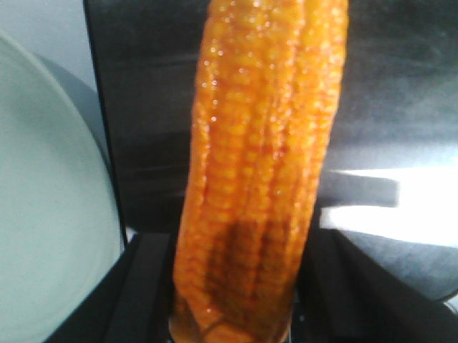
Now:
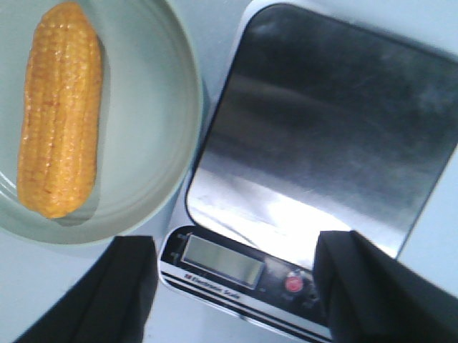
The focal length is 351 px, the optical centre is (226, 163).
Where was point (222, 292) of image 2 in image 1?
out of view
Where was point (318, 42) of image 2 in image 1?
out of view
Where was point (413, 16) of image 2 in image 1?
out of view
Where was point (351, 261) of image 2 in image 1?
on the gripper
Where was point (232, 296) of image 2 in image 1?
out of view
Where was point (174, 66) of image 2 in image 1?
[54, 102]
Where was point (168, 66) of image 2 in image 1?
[47, 105]
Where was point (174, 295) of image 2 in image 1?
out of view
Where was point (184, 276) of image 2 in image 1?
out of view
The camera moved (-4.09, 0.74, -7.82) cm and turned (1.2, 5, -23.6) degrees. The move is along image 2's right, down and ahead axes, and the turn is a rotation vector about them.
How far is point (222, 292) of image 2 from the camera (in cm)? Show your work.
Match in image 1: out of view, so can't triangulate
Estimated depth ≈ 24.5 cm
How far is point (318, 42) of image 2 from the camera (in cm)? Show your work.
Match in image 1: out of view, so can't triangulate
Estimated depth ≈ 19.9 cm
